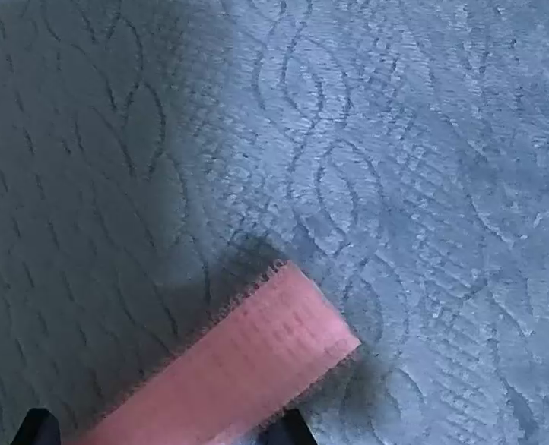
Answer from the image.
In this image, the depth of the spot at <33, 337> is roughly 11 centimetres.
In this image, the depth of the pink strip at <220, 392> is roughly 10 centimetres.
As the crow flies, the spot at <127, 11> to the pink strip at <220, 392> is 10 centimetres.
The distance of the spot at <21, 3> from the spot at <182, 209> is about 8 centimetres.
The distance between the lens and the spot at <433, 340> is 11 centimetres.
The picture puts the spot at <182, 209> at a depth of 11 centimetres.
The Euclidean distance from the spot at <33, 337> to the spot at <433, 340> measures 11 centimetres.
